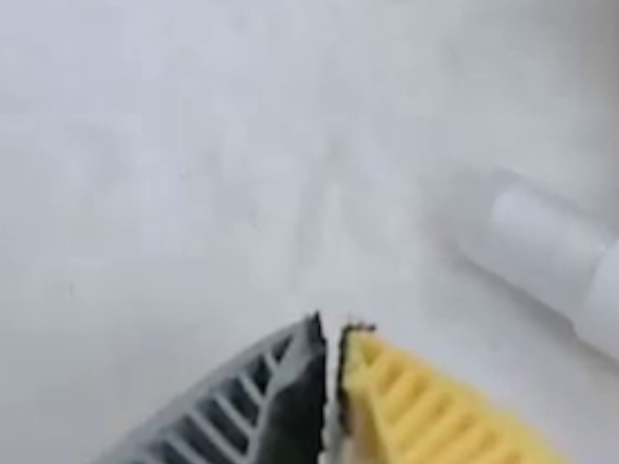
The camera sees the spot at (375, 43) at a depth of 21 centimeters.
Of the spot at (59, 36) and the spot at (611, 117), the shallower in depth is the spot at (611, 117).
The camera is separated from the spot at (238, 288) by 19 centimeters.
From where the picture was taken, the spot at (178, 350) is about 19 centimeters away.
